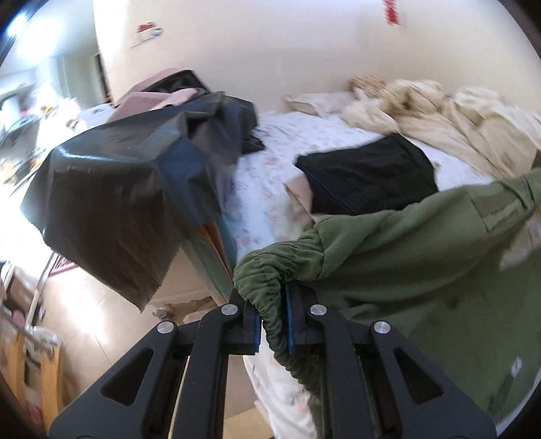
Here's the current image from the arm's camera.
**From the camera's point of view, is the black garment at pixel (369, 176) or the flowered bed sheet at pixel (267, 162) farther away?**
The flowered bed sheet

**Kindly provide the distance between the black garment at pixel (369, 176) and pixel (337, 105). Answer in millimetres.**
1049 millimetres

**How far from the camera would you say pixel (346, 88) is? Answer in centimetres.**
129.7 centimetres

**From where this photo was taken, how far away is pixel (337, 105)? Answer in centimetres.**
110.9 centimetres

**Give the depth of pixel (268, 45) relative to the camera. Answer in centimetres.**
99.6 centimetres

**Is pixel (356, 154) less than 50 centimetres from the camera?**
Yes

